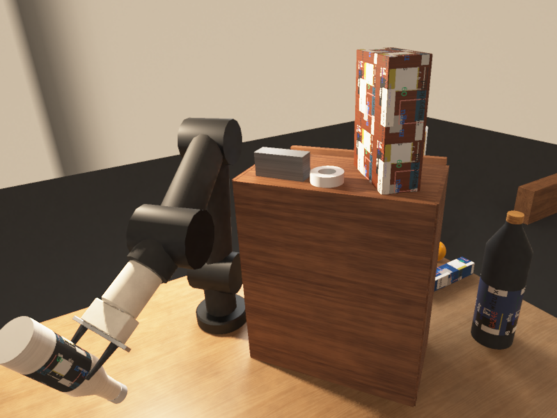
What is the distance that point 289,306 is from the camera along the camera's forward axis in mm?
842

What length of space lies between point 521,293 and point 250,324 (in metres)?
0.573

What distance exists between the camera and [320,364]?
2.850 ft

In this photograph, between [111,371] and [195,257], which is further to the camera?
[111,371]

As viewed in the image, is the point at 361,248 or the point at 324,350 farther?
the point at 324,350

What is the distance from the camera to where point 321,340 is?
33.15 inches

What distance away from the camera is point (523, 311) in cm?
105.0

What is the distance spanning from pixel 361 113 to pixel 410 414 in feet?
1.860

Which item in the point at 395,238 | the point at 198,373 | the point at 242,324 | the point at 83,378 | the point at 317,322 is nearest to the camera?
the point at 83,378

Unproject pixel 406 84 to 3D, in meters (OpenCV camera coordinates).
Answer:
(0.186, -0.180, 0.614)

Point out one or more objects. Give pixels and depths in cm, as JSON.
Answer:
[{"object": "box", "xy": [391, 117], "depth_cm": 63.1}, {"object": "bottle", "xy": [54, 361], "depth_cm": 54.4}]

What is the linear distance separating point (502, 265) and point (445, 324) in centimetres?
23.6

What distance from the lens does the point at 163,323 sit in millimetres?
1075

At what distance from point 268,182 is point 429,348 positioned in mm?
542

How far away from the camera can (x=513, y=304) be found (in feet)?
2.909

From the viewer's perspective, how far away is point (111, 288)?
2.105ft

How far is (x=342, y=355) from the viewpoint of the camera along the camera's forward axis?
0.835 metres

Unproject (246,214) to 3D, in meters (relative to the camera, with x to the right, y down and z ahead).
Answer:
(-0.061, 0.010, 0.795)
